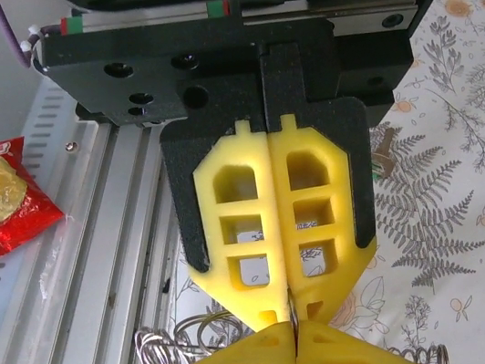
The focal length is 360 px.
How far is the red snack packet from the end effector fingertips? 0.26 metres.
